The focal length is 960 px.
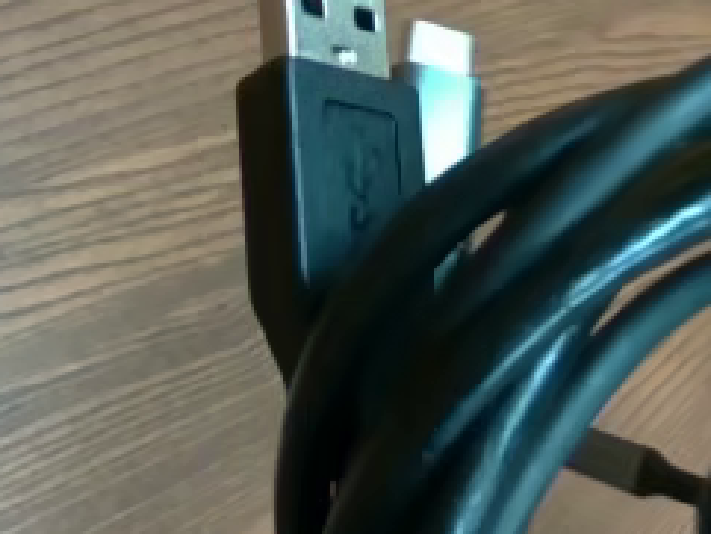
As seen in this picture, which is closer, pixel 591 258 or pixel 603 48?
pixel 591 258

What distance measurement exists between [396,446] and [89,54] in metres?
0.378

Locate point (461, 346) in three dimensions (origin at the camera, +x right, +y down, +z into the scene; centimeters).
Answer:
(0.9, 0.7, 7.8)

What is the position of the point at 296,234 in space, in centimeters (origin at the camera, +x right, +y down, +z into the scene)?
(-0.6, -0.3, 9.3)

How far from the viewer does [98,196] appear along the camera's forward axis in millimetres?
403

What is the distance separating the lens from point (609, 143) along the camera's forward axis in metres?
0.083

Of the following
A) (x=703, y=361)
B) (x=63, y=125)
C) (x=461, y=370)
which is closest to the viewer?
(x=461, y=370)

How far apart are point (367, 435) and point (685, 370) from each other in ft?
1.968

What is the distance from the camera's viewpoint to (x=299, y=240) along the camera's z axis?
0.093 m

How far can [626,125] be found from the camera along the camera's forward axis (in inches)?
3.28

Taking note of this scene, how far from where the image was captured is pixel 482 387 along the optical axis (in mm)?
77

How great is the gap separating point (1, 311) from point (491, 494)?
0.321m

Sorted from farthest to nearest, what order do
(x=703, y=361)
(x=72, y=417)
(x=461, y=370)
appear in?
(x=703, y=361)
(x=72, y=417)
(x=461, y=370)

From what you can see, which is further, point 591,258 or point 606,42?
point 606,42

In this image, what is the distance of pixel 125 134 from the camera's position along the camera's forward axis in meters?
0.421

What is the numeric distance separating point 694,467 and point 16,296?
17.49 inches

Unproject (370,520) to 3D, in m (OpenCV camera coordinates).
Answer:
(0.001, 0.021, 0.079)

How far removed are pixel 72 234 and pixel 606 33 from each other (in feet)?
1.468

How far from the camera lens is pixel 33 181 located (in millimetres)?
388

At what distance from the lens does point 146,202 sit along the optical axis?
1.368 ft

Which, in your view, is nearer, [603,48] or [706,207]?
[706,207]

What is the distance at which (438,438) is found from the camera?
7.8 centimetres

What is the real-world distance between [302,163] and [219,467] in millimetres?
325
